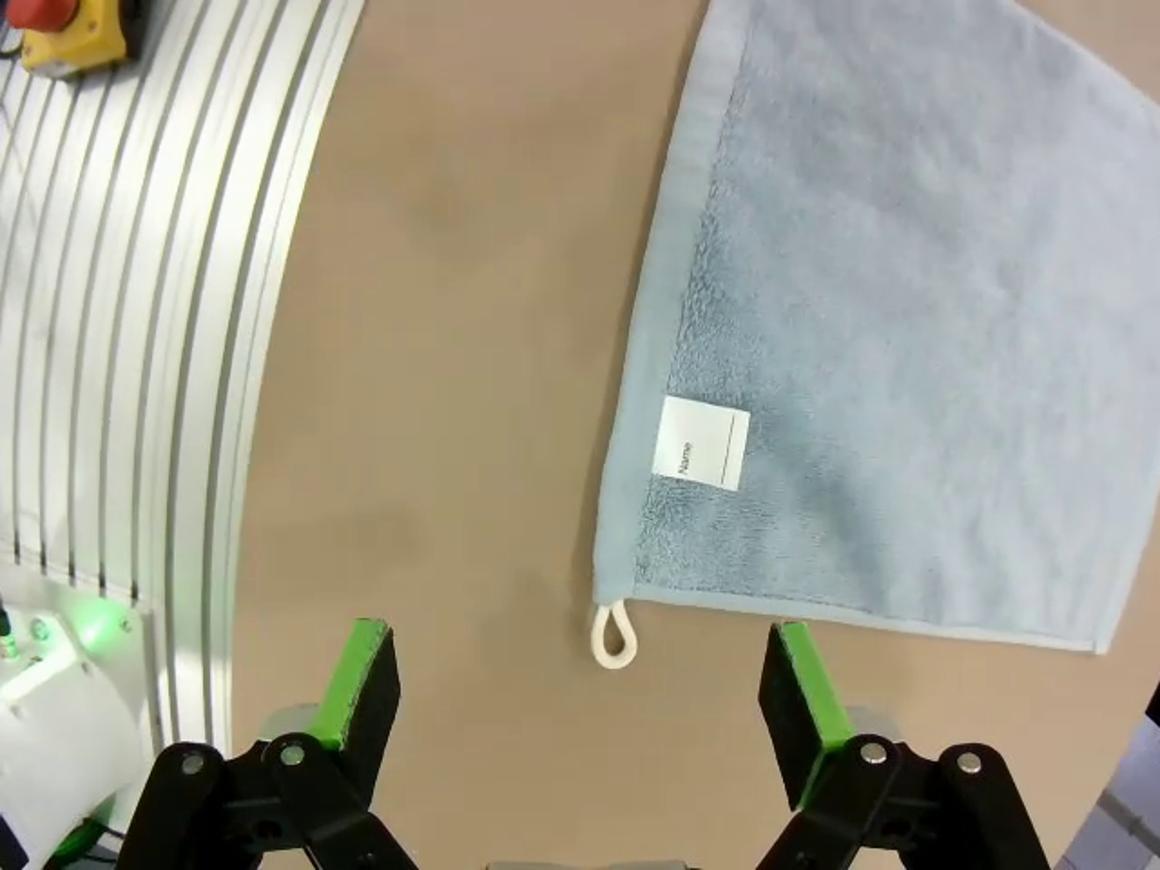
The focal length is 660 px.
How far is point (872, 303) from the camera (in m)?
0.248
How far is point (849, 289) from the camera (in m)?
0.246
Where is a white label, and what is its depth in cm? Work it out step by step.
Position in the image: (702, 444)
Endpoints: (658, 435), (744, 452)
Size in pixels = √((744 − 658)² + (452 − 435)²) = 88 px
Actual size ≈ 3.5 cm
Distance = focal length × actual size / size in pixels = 660 × 3.5 / 88 = 26.2 cm
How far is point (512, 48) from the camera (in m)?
0.217
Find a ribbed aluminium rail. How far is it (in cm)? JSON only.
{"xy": [147, 272], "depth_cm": 33.9}
